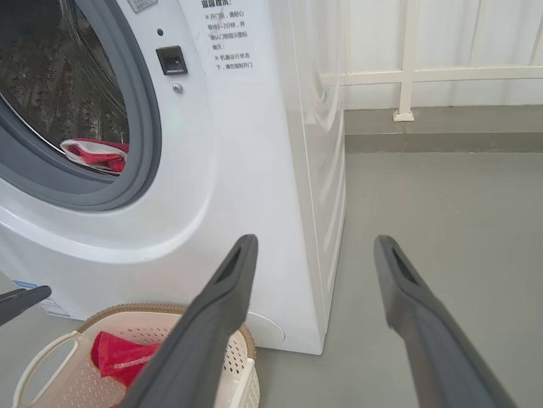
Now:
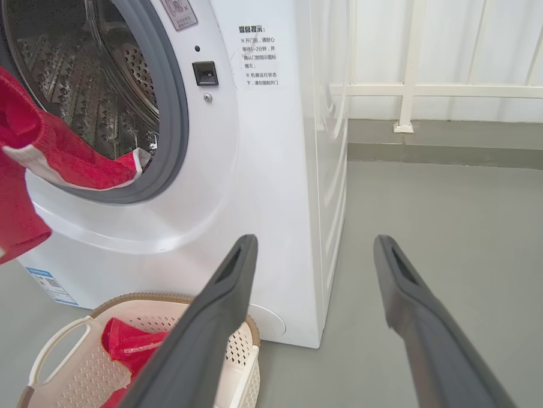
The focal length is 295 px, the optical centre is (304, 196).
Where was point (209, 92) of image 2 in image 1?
[178, 81]
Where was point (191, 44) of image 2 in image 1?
[153, 27]
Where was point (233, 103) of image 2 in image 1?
[203, 91]
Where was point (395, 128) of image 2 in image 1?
[395, 117]
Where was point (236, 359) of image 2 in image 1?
[234, 369]
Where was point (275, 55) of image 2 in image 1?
[246, 32]
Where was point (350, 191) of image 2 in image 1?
[351, 185]
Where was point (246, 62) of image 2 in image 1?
[214, 43]
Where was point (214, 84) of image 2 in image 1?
[183, 72]
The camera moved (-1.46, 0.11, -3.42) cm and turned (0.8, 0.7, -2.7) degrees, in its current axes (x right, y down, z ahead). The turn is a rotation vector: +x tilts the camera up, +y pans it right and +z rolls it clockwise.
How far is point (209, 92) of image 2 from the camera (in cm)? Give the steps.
In image 1: (178, 81)
Lens distortion: small
Without the rotation = (178, 81) rotated by (-0.8, -0.7, 2.7) degrees = (180, 79)
Disparity in x = 180 − 209 = -29 px
Pixels from centre = 180 − 304 = -124 px
Depth = (focal length × move right − pixels from centre × move ahead) / disparity = (295 × (-1.46) − (-124) × (-3.42)) / (-29) = (-430.7 − 424.08) / (-29) = -854.78 / (-29) = 29.5 cm
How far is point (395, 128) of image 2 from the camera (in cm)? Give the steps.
In image 1: (395, 117)
Lens distortion: small
Without the rotation = (395, 117) rotated by (-0.8, -0.7, 2.7) degrees = (394, 126)
Disparity in y = 126 − 128 = -2 px, too small to triangulate
Depth by eye ≈ 106.3 cm
